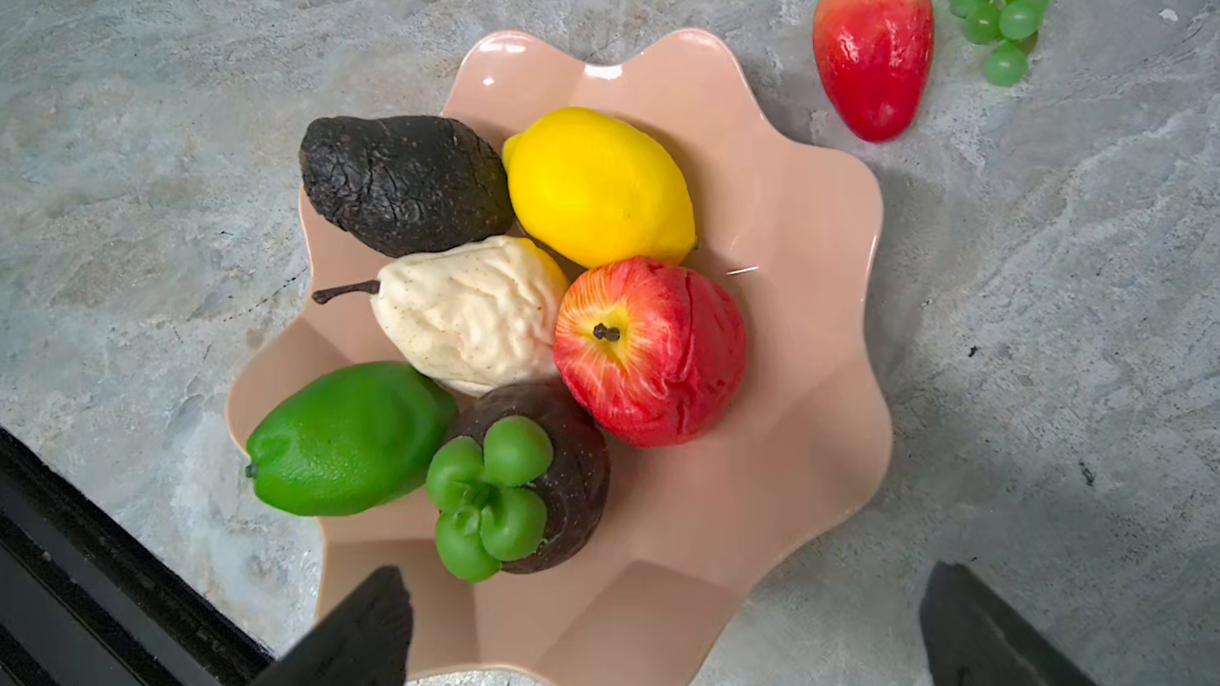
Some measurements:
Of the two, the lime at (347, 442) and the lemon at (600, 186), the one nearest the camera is the lime.
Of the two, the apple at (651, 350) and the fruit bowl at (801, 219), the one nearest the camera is the apple.
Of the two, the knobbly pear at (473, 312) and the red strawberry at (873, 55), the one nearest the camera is the knobbly pear.
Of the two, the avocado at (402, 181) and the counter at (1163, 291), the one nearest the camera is the avocado.
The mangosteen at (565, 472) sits 19.5 cm from the camera.
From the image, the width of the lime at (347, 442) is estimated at 4.6 cm.
